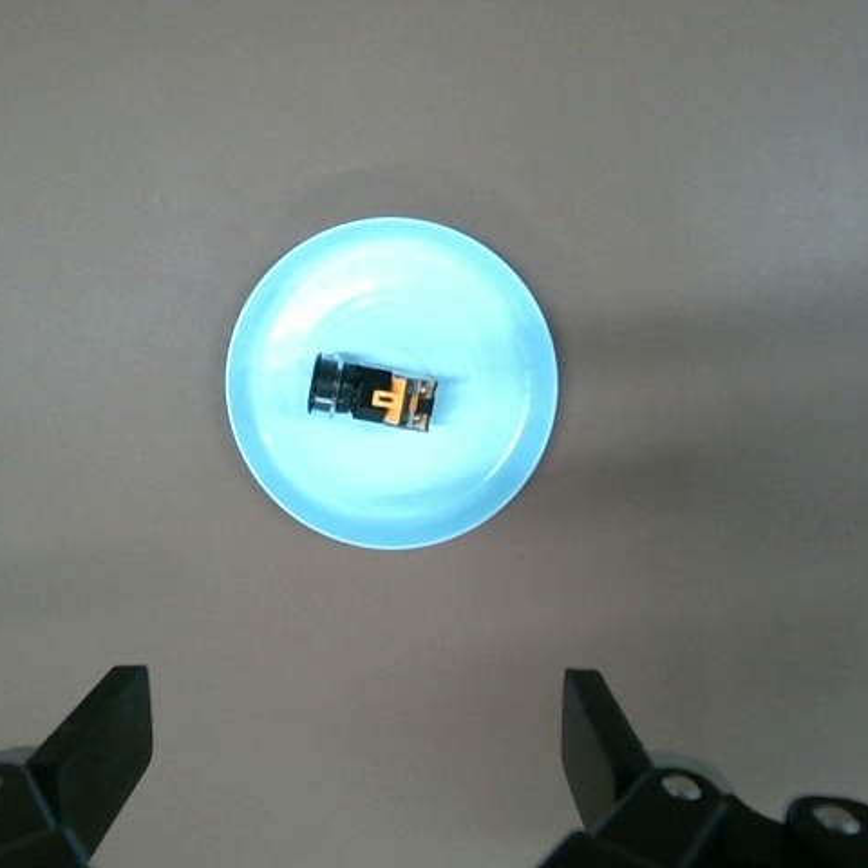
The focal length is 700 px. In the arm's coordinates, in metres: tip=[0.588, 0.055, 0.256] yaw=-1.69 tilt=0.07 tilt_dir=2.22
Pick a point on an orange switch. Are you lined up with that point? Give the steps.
Orange switch: at (373, 395)
Spot straight below the gripper: (403, 489)
Gap right in the image ≈ -0.013 m
Gap up in the image ≈ 0.058 m
Image right, in the arm's axes = (cos(yaw), sin(yaw)) = (cos(-1.69), sin(-1.69)) = (-0.119, -0.993)
Image up, in the arm's axes = (-sin(yaw), cos(yaw)) = (0.993, -0.119)
Move = gap right × image right + gap up × image up = -0.013 × (-0.119, -0.993) + 0.058 × (0.993, -0.119) = (0.059, 0.006) m
Target = tip + move = (0.588, 0.055) + (0.059, 0.006) = (0.647, 0.061) m
Length of the move = √(0.059² + 0.006²) = 0.059 m
Lined up (within 0.02 m)? 0.059 ≥ 0.02, so no
